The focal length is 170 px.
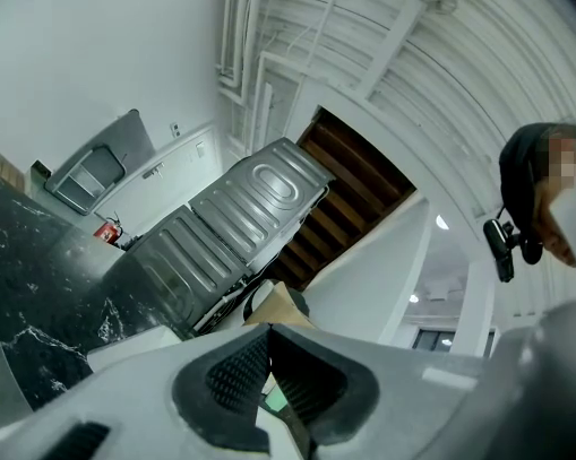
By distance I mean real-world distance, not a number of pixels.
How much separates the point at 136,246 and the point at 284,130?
192.5 cm

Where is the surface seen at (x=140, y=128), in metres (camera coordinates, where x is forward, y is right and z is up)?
(1.204, -1.415, 1.049)

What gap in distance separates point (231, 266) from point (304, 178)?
0.688 meters

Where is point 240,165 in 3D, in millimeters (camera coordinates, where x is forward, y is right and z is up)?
(962, -276, 388)

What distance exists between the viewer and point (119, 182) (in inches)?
52.73

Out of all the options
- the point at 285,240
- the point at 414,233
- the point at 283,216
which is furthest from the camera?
the point at 414,233

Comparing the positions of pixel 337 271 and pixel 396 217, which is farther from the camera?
pixel 337 271

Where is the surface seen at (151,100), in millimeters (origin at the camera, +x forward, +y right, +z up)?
(1195, -1349, 1378)

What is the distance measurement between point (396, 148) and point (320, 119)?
83.4 centimetres

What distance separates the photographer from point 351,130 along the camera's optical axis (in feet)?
5.246

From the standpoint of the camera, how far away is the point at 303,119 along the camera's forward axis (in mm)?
1651

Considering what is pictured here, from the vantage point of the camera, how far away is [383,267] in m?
1.341

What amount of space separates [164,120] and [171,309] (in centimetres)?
217.7

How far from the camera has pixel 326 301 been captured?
1.693 m

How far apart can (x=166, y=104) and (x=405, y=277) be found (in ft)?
8.968

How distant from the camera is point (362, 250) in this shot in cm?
199.9

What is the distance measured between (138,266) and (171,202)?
9.116ft

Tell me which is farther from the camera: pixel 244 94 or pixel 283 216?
pixel 244 94

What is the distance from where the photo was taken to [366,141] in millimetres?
1584

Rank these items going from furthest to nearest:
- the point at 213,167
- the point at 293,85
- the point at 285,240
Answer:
1. the point at 213,167
2. the point at 293,85
3. the point at 285,240

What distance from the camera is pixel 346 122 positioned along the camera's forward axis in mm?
1404

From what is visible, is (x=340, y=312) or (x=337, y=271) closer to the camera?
(x=340, y=312)

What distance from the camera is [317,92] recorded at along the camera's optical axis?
4.405ft
